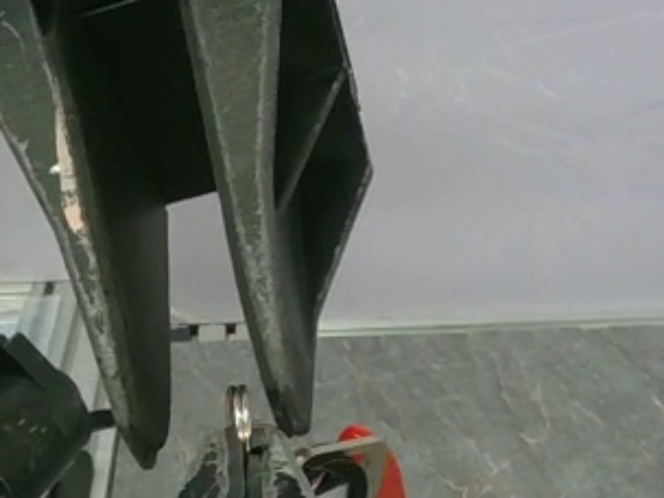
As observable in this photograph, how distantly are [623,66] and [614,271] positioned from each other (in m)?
0.18

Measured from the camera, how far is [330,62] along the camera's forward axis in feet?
0.65

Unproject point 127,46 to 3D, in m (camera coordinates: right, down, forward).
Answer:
(-0.042, -0.041, 0.195)

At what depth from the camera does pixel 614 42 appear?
2.317 ft

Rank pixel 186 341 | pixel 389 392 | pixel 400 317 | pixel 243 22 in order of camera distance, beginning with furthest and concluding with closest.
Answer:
pixel 400 317, pixel 186 341, pixel 389 392, pixel 243 22

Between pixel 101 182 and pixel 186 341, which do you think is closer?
pixel 101 182

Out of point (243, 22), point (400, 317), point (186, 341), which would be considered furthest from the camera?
point (400, 317)

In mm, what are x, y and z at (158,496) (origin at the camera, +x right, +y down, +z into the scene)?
(-108, 154, 567)

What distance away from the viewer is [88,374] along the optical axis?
667 mm

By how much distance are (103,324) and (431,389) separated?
52.4 centimetres

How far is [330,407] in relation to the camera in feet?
2.12

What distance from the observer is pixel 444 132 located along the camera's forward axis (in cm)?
73.1

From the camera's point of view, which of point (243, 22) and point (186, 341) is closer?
point (243, 22)

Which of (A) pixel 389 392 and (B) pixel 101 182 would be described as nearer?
(B) pixel 101 182

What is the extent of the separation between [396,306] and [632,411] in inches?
8.99

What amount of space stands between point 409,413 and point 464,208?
0.645ft

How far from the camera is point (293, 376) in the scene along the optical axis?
0.16 meters

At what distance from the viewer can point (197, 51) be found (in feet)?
0.54

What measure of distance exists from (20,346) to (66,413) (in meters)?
0.04

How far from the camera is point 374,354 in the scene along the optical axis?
2.281ft

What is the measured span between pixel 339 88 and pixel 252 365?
1.645ft

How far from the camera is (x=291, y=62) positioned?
192 mm

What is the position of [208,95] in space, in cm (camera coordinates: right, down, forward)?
(-2.1, -2.6, 16.3)
